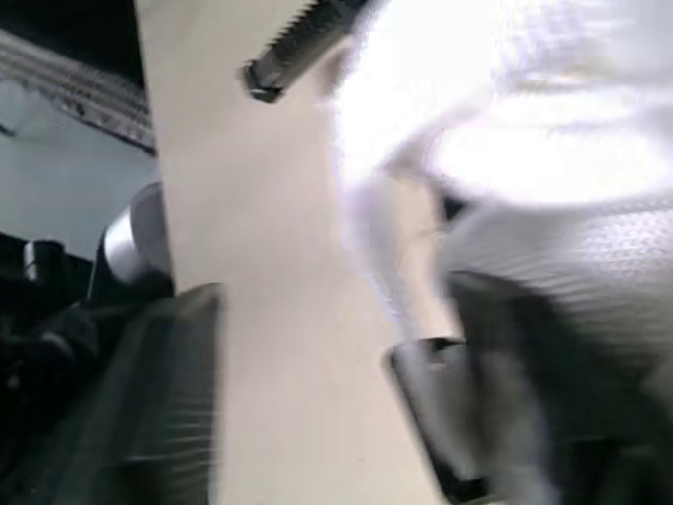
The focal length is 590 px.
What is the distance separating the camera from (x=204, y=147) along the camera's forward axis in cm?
22.6

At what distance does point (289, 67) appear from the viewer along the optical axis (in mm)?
167

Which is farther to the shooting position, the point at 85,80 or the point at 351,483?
the point at 85,80

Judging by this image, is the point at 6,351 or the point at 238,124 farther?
the point at 6,351

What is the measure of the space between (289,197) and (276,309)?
37mm

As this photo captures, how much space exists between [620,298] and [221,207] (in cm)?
15.4

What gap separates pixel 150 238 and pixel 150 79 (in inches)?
6.19

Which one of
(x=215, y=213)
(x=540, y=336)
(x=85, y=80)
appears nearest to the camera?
(x=540, y=336)

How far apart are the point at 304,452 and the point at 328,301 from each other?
0.143 ft

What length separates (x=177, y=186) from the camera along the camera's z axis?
23.1 cm

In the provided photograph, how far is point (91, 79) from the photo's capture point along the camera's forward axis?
2.366 ft

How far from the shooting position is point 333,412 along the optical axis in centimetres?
16.5

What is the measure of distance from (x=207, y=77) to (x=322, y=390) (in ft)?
0.445

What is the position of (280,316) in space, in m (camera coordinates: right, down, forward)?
(-0.018, 0.020, 0.185)

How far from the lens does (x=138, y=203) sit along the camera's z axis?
404 mm

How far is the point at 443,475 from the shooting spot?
0.100m

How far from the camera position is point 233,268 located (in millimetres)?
203

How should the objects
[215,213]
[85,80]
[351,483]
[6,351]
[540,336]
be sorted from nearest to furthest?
[540,336], [351,483], [215,213], [6,351], [85,80]

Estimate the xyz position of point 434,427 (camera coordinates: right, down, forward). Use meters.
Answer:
(0.016, 0.028, 0.096)

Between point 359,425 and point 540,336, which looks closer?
point 540,336

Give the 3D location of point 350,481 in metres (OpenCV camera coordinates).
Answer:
(0.003, 0.061, 0.157)

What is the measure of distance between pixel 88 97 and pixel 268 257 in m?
0.648

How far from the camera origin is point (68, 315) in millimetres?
358
